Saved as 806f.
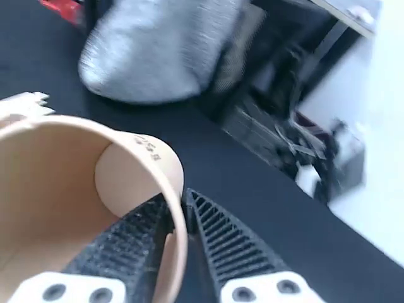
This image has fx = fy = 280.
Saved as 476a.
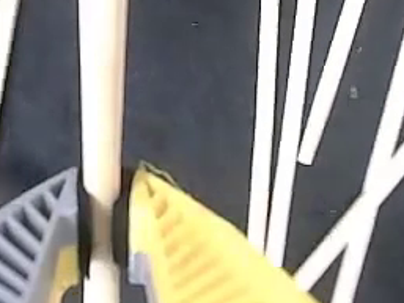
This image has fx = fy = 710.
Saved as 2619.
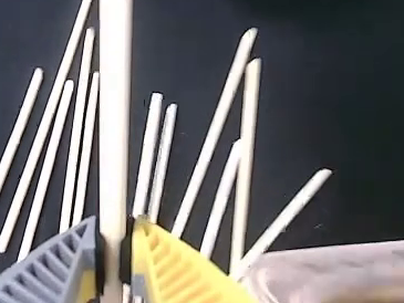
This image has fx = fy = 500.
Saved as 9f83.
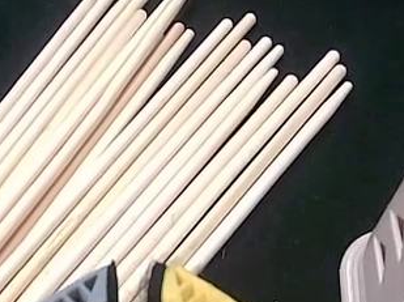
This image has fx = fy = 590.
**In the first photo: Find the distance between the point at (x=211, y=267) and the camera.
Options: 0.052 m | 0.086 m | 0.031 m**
0.086 m

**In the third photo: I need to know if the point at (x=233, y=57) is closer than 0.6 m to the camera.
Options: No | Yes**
Yes

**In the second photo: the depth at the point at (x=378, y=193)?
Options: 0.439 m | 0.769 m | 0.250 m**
0.250 m

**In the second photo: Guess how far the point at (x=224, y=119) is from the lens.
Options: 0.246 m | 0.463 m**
0.246 m

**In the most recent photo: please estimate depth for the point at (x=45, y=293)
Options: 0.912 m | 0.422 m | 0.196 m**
0.196 m

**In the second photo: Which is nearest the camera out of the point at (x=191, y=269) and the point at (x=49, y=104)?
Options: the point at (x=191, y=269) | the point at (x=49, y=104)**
the point at (x=191, y=269)

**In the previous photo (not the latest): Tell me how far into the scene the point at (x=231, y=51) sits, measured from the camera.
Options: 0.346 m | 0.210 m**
0.346 m

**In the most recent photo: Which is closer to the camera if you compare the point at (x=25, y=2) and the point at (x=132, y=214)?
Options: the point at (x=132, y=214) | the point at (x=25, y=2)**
the point at (x=132, y=214)

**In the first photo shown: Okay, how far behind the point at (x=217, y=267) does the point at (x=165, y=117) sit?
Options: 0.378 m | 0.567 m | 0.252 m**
0.378 m

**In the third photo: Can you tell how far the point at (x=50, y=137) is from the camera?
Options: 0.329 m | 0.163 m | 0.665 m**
0.329 m

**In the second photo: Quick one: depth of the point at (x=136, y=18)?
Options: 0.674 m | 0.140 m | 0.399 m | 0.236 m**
0.236 m

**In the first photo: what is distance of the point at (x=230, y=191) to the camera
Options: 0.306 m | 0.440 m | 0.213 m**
0.440 m

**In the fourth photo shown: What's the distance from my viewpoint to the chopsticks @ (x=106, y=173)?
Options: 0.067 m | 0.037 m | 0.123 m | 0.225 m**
0.225 m

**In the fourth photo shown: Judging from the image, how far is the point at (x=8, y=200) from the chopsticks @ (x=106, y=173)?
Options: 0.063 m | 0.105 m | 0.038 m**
0.038 m

